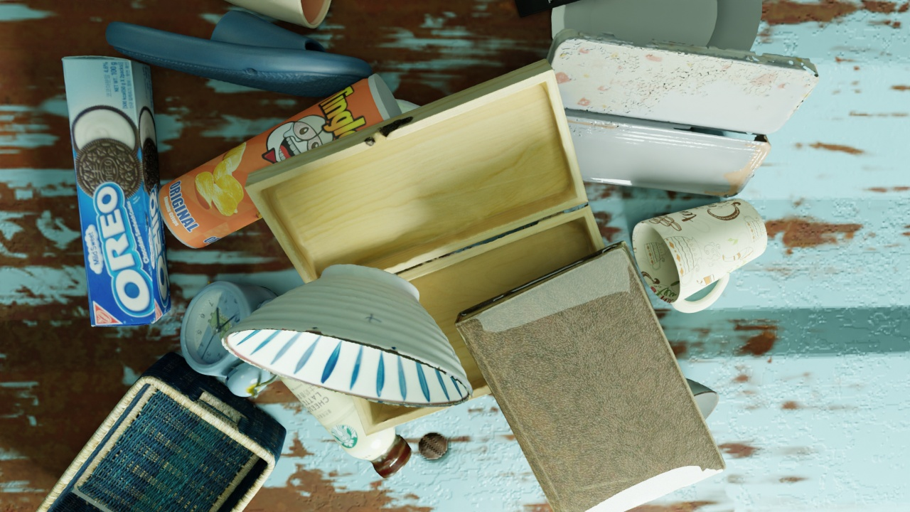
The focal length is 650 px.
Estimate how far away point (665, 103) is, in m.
0.537
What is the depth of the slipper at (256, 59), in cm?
53.1
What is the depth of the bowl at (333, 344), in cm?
47.2
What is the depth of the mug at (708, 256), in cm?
62.0
